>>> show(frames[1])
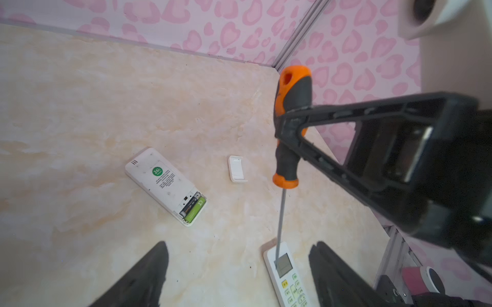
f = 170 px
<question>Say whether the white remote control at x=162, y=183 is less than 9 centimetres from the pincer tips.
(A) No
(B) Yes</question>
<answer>(A)</answer>
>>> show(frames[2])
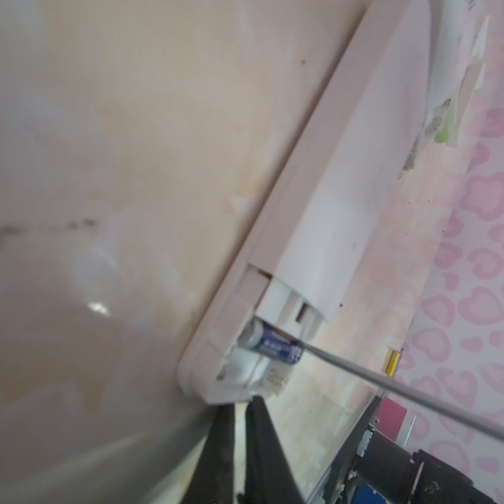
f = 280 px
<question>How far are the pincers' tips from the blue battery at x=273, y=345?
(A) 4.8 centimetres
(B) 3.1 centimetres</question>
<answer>(B)</answer>
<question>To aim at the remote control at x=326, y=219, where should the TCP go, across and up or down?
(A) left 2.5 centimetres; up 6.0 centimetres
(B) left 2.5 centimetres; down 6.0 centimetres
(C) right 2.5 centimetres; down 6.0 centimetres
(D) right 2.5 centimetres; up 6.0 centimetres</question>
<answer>(D)</answer>
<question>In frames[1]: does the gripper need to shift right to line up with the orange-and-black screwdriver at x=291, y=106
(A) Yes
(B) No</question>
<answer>(A)</answer>
